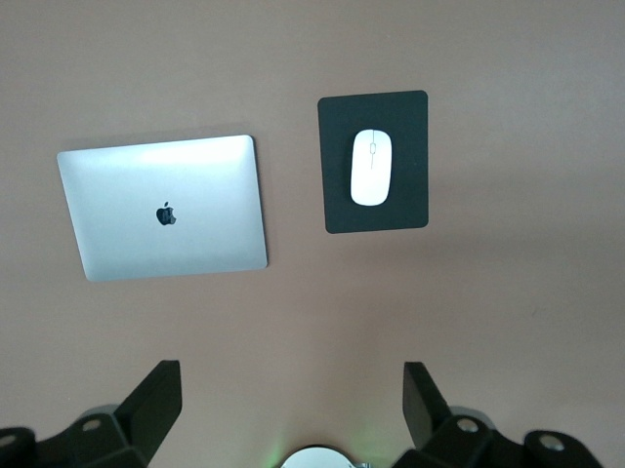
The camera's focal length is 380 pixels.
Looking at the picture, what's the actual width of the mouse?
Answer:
58 millimeters
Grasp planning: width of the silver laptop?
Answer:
211 millimeters
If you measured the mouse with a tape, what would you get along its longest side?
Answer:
114 millimeters
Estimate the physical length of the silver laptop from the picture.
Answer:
307 millimeters
